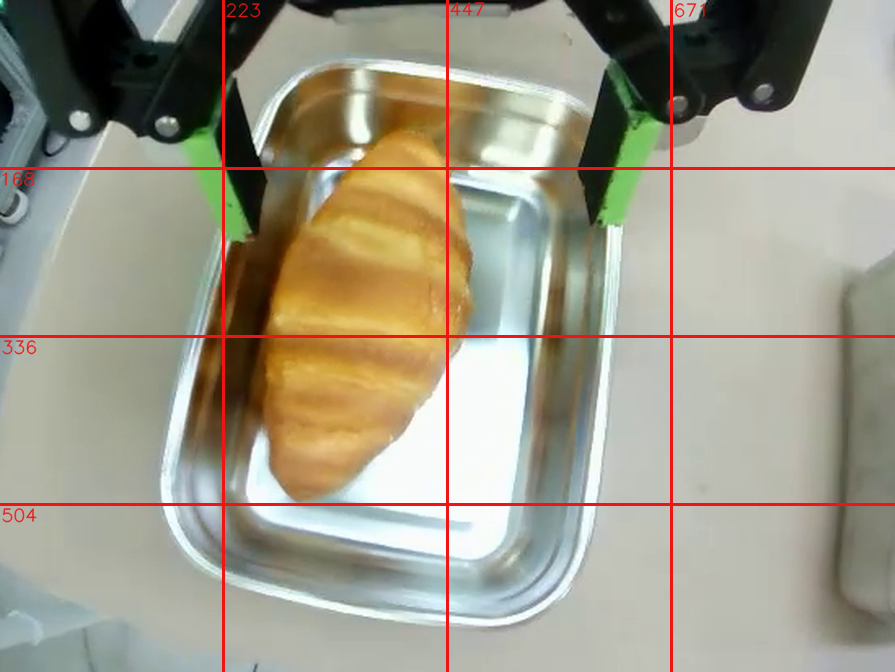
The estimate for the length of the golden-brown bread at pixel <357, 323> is 5.0 in.
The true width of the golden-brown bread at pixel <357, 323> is 2.6 in.
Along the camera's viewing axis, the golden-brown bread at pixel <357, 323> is 7.3 in out.
